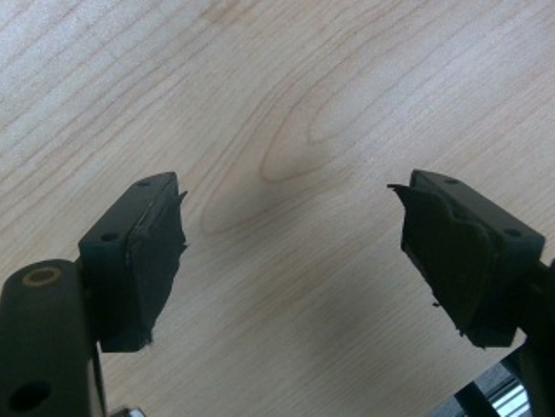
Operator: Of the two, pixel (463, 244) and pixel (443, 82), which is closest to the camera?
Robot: pixel (463, 244)
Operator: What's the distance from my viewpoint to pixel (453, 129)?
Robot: That's 0.143 m.
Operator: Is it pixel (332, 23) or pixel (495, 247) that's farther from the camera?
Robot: Pixel (332, 23), it's more distant.
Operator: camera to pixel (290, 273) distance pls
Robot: The camera is 0.151 m from pixel (290, 273).
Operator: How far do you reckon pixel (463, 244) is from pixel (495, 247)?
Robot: roughly 0.009 m
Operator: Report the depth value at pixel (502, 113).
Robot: That's 0.143 m.
